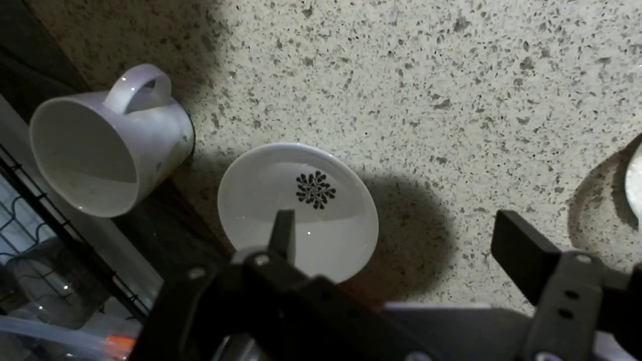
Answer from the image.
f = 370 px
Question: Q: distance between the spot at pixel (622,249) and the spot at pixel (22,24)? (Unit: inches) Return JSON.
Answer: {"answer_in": 23.9}

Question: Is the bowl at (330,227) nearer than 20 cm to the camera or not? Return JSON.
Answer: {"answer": false}

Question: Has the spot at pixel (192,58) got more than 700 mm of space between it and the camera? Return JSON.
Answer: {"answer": false}

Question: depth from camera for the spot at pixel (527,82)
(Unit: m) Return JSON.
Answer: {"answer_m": 0.285}

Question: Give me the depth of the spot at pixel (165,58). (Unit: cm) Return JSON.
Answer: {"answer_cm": 35.3}

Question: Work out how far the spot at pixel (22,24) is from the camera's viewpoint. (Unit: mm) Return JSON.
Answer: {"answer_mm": 369}

